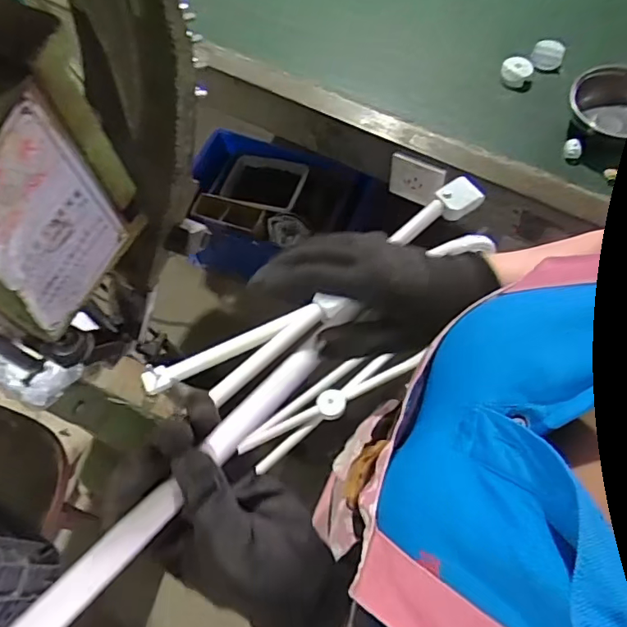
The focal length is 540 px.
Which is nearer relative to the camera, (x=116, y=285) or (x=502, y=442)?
(x=502, y=442)

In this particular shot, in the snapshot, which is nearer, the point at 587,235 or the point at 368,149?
the point at 587,235

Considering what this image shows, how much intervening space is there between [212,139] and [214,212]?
12.43 inches

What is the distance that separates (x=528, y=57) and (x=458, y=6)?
33.7 cm

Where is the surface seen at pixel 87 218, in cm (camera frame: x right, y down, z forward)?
(-11.7, -4.9, 27.8)

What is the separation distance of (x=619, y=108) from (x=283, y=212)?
94.1cm

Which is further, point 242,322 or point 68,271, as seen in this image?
point 242,322

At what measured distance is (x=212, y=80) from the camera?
93.3cm

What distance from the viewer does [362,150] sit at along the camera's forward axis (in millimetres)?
854

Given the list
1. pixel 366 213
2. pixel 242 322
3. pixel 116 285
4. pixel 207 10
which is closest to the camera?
pixel 116 285

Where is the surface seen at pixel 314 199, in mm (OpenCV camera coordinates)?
(4, -332, 1563)

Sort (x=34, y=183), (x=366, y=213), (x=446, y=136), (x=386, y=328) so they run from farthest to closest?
(x=366, y=213) > (x=446, y=136) > (x=386, y=328) > (x=34, y=183)

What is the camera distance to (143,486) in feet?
0.881

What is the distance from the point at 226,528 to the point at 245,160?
1607mm

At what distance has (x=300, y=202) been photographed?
1.576 meters

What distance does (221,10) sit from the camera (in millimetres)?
1128

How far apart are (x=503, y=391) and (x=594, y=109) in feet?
2.321

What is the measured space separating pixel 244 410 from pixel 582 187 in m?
0.647

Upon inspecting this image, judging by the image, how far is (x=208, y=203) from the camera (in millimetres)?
1596

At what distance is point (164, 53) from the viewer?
0.919 ft

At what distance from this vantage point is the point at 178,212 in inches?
13.79

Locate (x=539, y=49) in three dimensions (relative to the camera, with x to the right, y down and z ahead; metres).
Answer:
(0.360, -0.420, 0.852)

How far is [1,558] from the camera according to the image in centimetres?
66.8
